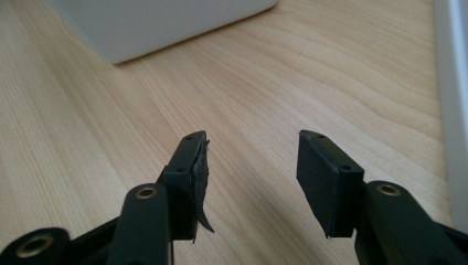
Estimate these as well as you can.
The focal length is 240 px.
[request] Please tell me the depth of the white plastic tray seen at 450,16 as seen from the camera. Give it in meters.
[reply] 0.158 metres
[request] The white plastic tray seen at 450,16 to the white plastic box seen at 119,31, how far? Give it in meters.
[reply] 0.224 metres
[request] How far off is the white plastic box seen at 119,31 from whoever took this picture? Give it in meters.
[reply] 0.168 metres
